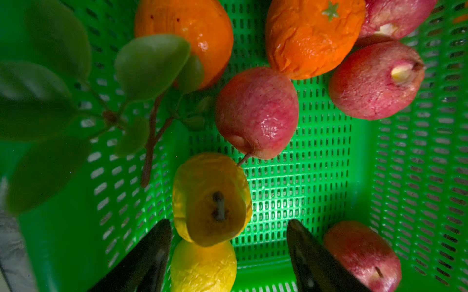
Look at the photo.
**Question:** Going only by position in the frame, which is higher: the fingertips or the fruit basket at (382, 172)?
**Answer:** The fruit basket at (382, 172)

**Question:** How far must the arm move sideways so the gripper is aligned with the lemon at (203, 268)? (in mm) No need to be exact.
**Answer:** Left by 19 millimetres

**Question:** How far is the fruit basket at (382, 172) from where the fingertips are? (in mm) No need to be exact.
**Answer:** 167 millimetres

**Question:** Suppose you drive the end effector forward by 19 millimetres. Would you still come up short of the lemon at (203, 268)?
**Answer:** No

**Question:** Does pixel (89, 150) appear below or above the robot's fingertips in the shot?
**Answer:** Above

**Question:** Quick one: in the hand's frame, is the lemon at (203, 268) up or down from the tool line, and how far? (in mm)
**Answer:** Down by 53 millimetres

